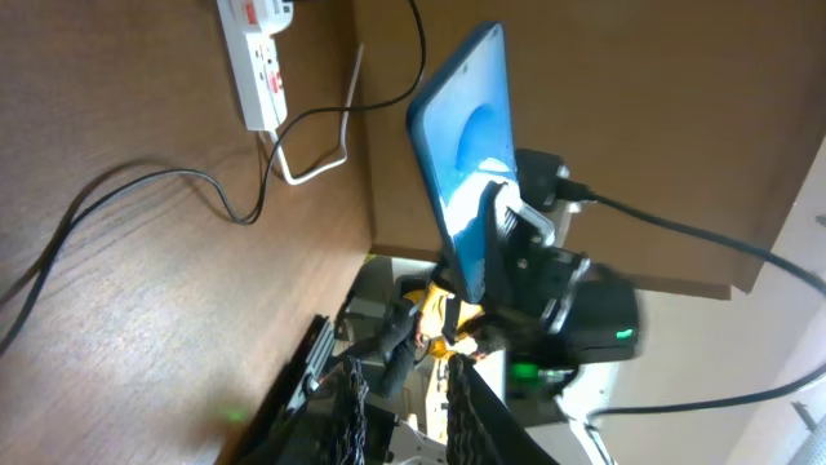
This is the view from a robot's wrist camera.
From the wrist cam's point of view, where is the white adapter at <253, 18> relative to the gripper's aim, horizontally and vertically? (Unit: centimeters)
Answer:
15.2cm left and 8.1cm up, roughly.
Along the tool's pointing axis, how far past the tip is the white adapter at <253, 18>? (Unit: centimeters)
Answer:
I'd say 37.3cm.
